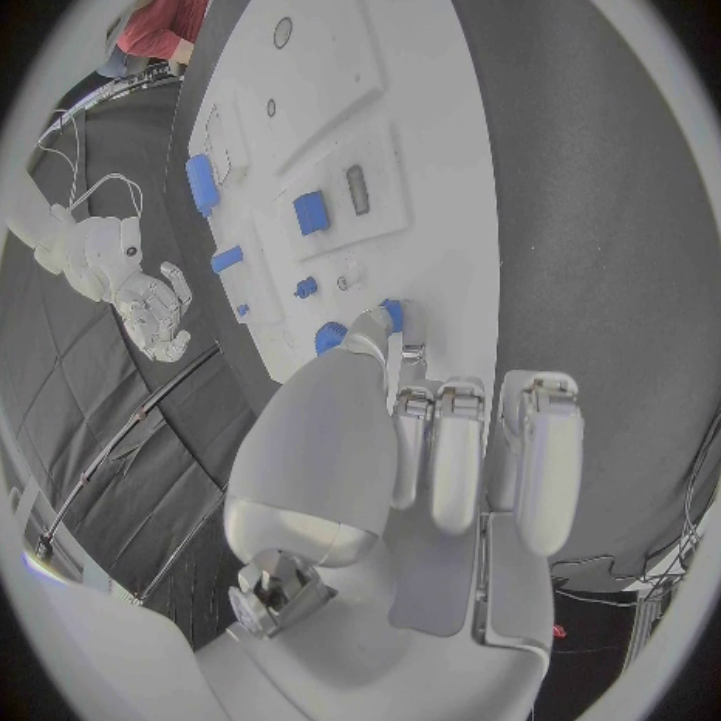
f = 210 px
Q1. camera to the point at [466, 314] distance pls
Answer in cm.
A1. 12.2 centimetres.

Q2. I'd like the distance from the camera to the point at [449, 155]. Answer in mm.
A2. 84 millimetres.

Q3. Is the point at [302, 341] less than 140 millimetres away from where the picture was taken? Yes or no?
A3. No.

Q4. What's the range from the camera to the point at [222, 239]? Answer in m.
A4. 0.267 metres.

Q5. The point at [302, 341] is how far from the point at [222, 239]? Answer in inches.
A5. 7.8 inches.

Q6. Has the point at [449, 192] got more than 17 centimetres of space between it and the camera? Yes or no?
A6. No.

